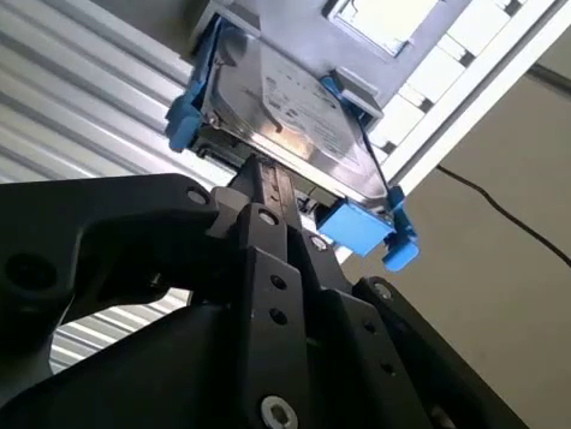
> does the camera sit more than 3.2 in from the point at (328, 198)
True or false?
true
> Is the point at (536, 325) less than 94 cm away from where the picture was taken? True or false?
false
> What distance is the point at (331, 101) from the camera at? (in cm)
29.0 cm
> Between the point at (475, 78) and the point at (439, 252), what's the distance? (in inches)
47.9 in
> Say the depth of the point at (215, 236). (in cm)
10.3 cm
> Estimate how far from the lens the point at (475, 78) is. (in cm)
34.1 cm
